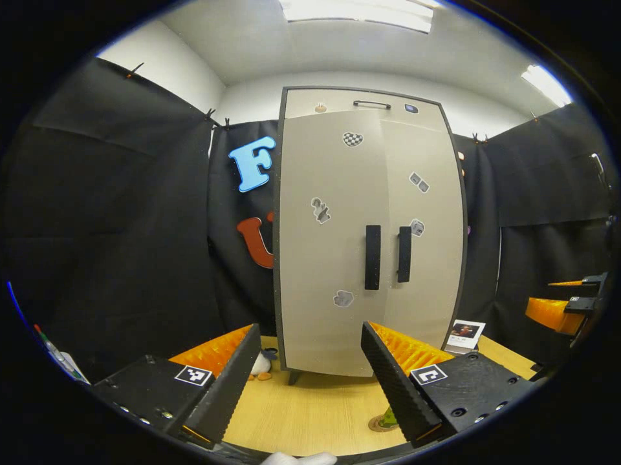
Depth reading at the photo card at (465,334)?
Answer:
Around 544 millimeters.
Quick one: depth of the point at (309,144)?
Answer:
Around 441 millimeters.
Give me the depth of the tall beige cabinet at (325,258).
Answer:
Around 439 millimeters.
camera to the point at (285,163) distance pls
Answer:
Around 472 millimeters.
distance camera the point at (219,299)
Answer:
Around 1126 millimeters.
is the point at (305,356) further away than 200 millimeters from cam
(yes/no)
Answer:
Yes.
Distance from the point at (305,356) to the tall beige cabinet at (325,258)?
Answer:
Around 320 millimeters.
